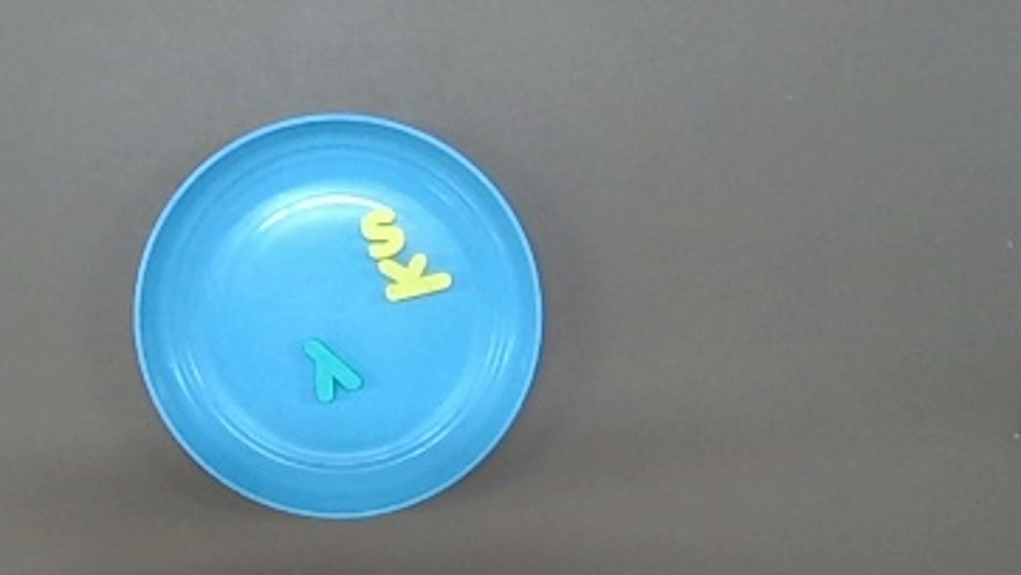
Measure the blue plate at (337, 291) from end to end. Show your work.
Physical size ≈ 19.4 cm
Endpoints: (136, 317), (540, 317)
Apparent size = 540 − 136 = 404 px
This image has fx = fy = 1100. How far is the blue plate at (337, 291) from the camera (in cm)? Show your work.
Depth = focal length × physical size / apparent size = 1100 × 19.4 / 404 = 52.8 cm
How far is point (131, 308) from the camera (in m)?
0.55
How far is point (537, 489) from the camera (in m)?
0.56
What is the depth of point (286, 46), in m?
0.54
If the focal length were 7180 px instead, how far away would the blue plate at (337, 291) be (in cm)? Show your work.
Depth = focal length × physical size / apparent size = 7180 × 19.4 / 404 = 344.8 cm
